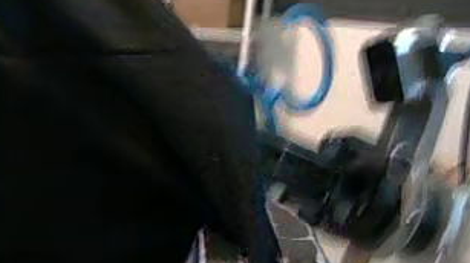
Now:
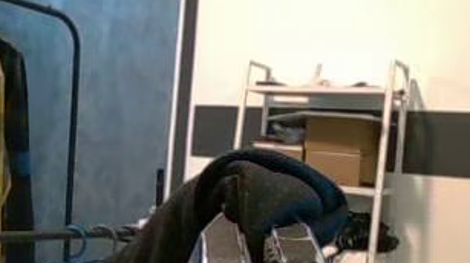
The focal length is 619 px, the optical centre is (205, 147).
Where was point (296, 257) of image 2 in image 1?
on the gripper
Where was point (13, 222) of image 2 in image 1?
out of view
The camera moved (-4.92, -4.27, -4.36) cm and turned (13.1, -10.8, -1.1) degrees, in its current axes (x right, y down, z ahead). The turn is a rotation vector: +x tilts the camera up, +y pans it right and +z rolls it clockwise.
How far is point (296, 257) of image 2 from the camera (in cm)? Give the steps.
In image 1: it moves with the camera, so can't triangulate
Depth: about 8.3 cm
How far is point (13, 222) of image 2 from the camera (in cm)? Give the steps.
In image 1: out of view, so can't triangulate
Depth: about 108.2 cm
